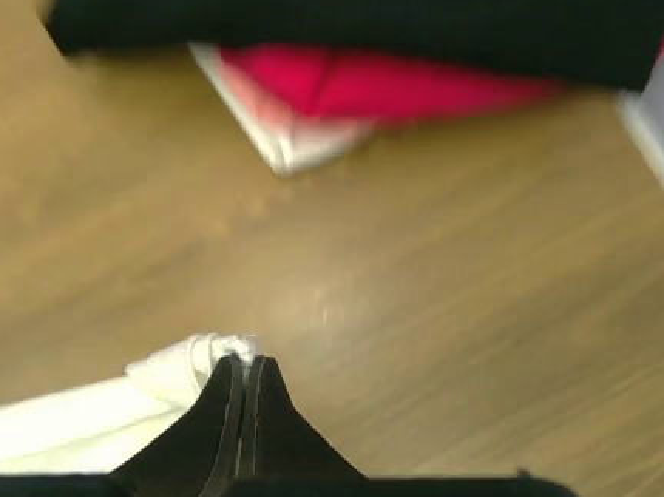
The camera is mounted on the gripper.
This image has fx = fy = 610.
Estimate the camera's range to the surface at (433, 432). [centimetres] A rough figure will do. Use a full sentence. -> From the viewpoint of this photo, the surface at (433, 432) is 30 cm away.
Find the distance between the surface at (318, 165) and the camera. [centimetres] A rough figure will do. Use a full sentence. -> The distance from the camera to the surface at (318, 165) is 33 cm.
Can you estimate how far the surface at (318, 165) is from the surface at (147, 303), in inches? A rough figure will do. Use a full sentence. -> The direct distance between the surface at (147, 303) and the surface at (318, 165) works out to 5 in.
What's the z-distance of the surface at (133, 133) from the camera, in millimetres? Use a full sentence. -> Along the camera's viewing axis, the surface at (133, 133) is 320 mm out.
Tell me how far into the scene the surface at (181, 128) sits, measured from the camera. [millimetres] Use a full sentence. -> Relative to the camera, the surface at (181, 128) sits at a depth of 323 mm.
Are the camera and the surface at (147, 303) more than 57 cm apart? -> no
